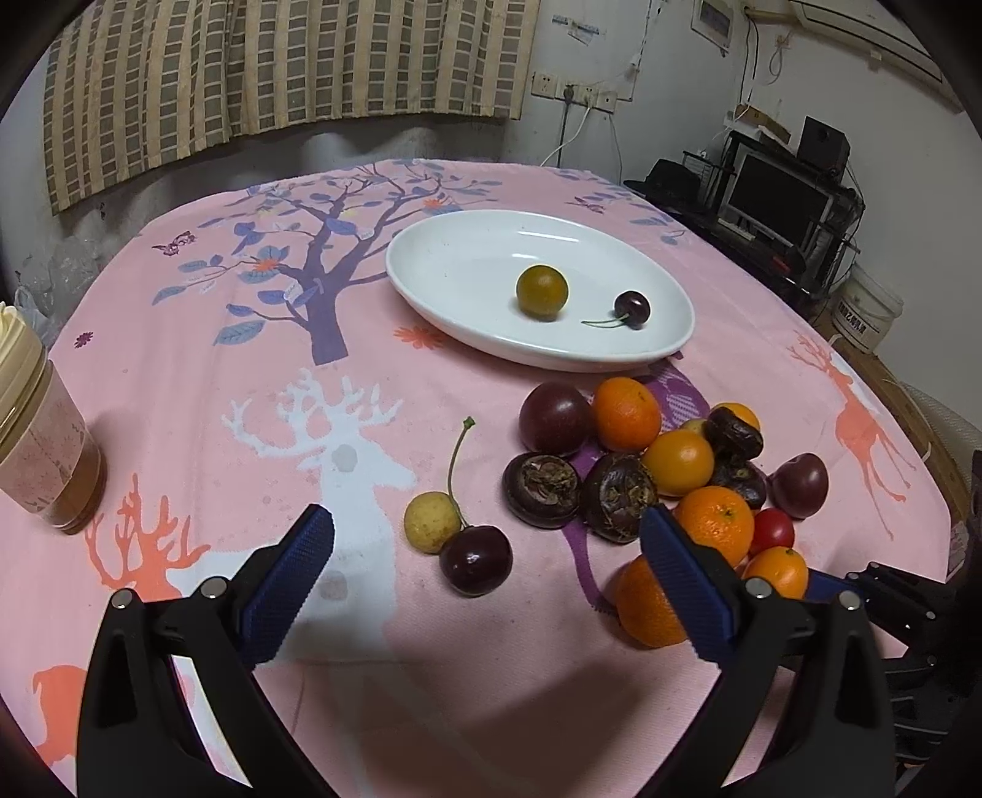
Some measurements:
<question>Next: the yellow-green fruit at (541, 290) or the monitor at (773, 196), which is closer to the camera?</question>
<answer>The yellow-green fruit.</answer>
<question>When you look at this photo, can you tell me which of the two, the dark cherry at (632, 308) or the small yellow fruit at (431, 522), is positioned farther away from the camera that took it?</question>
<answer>The dark cherry.</answer>
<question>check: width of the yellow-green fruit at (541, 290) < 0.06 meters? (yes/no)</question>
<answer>Yes.</answer>
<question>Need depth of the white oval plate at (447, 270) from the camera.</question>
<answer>0.315 meters.</answer>
